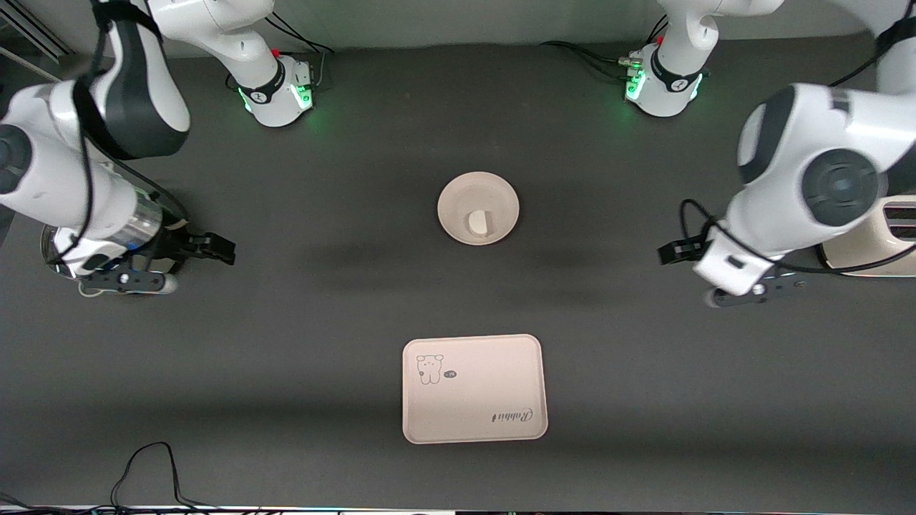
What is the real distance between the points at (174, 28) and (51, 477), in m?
0.976
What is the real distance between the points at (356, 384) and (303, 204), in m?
0.473
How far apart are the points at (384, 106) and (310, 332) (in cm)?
63.5
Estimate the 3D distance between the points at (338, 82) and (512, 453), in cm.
106.2
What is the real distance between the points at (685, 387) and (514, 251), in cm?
46.8
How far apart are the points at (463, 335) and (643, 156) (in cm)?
64.8
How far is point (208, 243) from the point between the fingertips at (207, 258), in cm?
12.1
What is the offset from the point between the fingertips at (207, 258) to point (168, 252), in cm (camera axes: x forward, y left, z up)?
-13.0, -1.5, 0.9
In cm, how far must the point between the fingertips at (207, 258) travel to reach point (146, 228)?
19.8
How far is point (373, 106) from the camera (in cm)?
128.0
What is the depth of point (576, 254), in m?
1.105
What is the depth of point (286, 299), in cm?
109.8
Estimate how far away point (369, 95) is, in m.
1.291
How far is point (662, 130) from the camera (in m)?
1.211
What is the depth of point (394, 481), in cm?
95.3
